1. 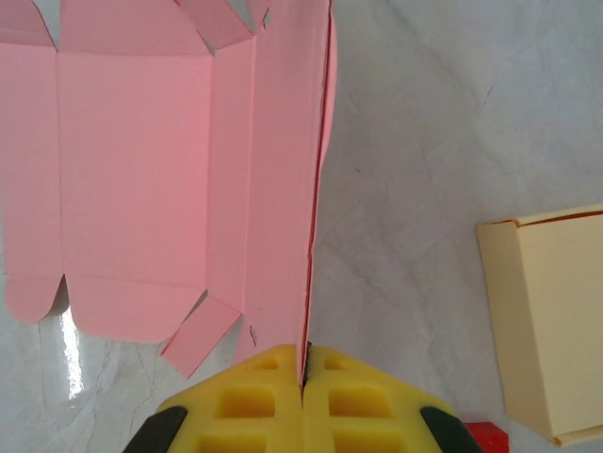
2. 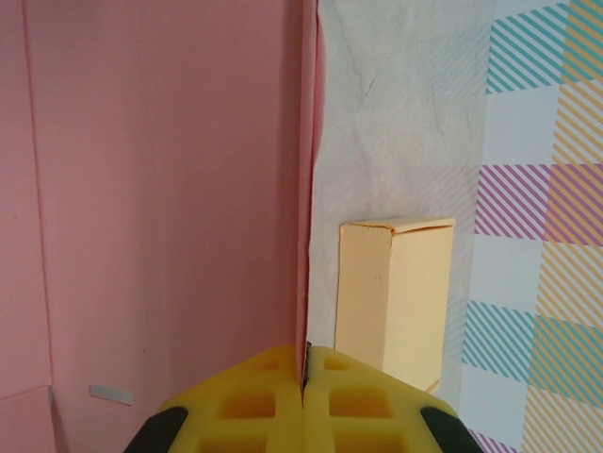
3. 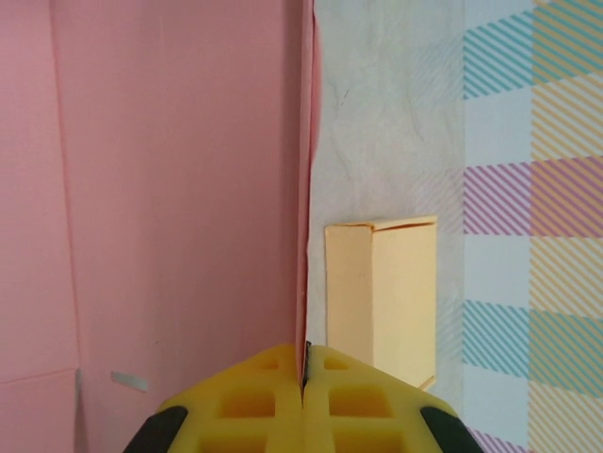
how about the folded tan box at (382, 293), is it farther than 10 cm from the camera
Yes

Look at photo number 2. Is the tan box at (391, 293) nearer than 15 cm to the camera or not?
No

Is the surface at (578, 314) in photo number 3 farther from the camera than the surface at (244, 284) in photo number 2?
Yes

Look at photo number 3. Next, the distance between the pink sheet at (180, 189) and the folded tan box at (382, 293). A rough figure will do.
20 cm

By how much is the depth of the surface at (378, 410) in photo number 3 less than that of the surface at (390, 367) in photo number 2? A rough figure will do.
19 cm

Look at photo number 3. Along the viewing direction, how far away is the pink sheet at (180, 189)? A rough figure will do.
11 cm

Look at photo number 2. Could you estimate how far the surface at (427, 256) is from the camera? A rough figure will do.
29 cm

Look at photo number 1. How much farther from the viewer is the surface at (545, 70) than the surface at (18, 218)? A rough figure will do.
6 cm

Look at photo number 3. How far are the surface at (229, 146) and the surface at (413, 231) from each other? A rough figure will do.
23 cm

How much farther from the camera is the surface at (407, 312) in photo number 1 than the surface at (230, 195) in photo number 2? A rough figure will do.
17 cm

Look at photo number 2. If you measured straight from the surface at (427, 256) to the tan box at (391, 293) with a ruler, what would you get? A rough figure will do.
5 cm

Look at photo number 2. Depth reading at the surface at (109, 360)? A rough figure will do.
13 cm

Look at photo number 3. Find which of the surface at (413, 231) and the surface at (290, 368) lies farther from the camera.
The surface at (413, 231)

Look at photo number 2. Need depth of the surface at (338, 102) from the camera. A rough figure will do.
26 cm

